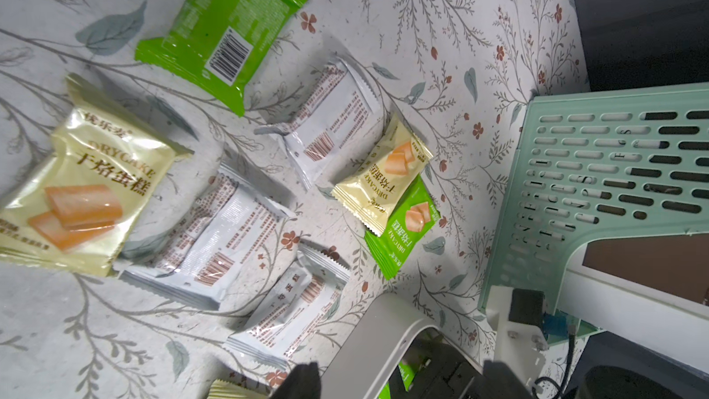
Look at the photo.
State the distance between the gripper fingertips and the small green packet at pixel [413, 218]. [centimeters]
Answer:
18 centimetres
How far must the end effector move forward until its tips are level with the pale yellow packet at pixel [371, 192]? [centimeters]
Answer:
15 centimetres
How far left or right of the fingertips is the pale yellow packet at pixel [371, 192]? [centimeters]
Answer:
2 centimetres to the left
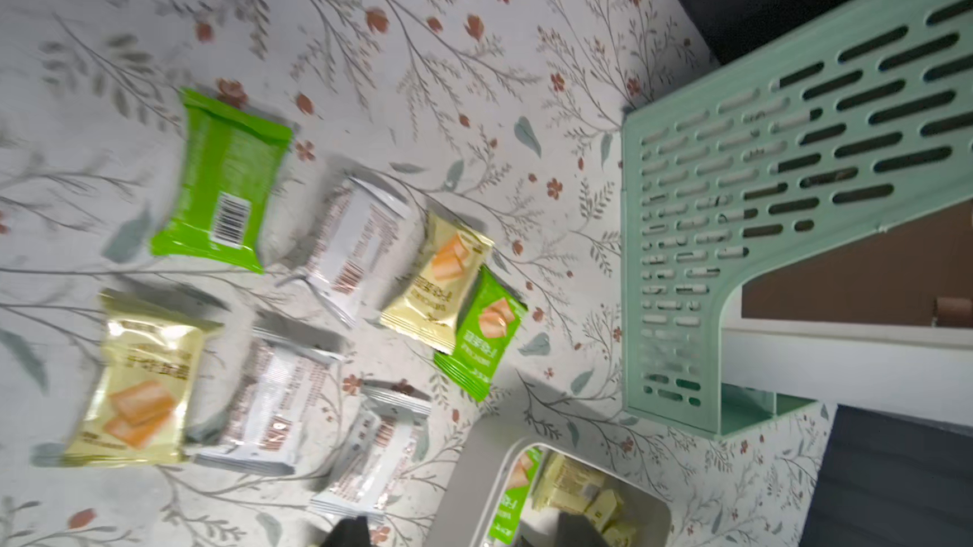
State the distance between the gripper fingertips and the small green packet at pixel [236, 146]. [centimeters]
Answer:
22 centimetres
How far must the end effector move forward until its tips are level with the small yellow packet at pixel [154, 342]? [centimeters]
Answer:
10 centimetres
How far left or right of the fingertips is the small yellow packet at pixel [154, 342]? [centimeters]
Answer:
15 centimetres to the left
